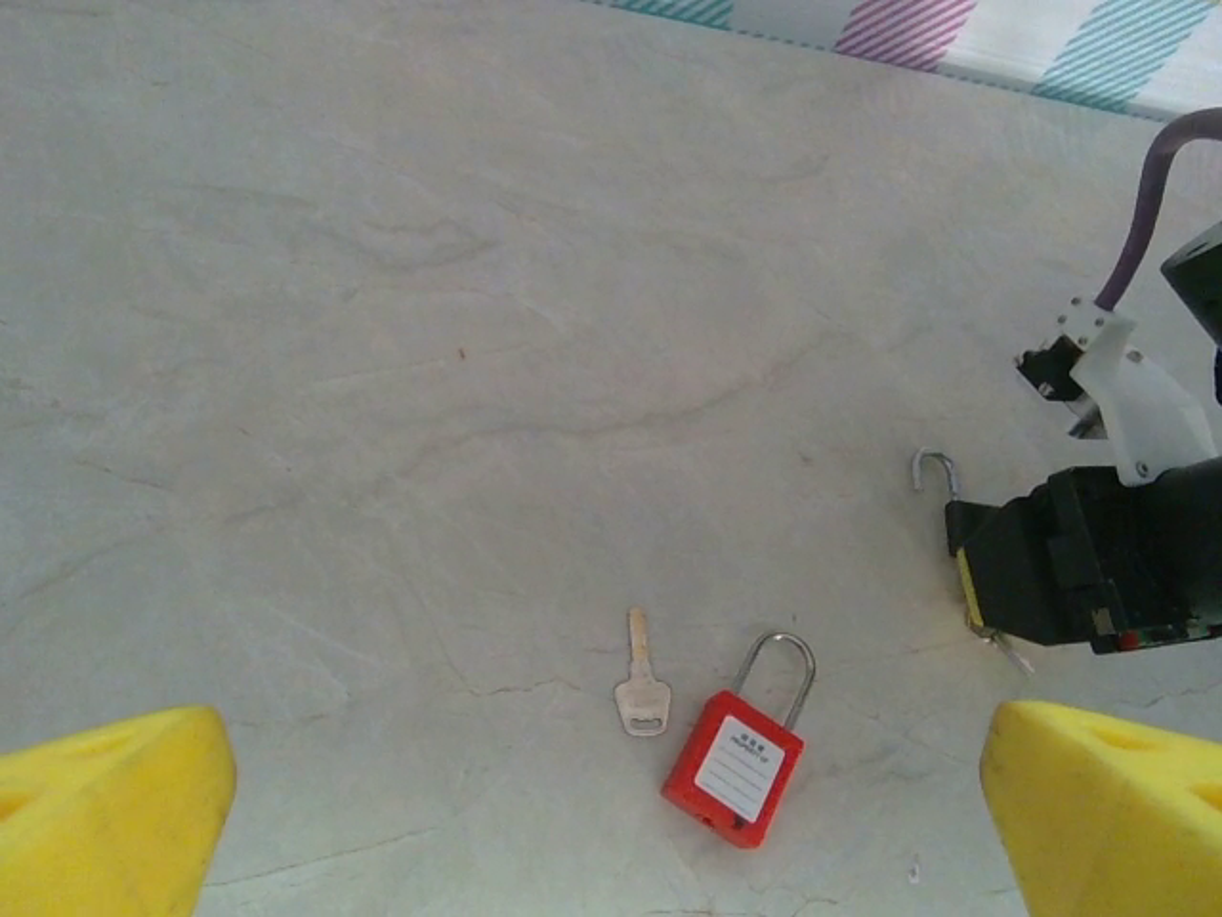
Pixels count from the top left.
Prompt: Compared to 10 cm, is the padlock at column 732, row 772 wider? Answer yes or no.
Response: no

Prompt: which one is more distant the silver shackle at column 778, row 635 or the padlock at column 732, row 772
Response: the silver shackle

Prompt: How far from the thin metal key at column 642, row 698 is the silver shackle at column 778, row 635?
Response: My estimate is 6.8 cm.

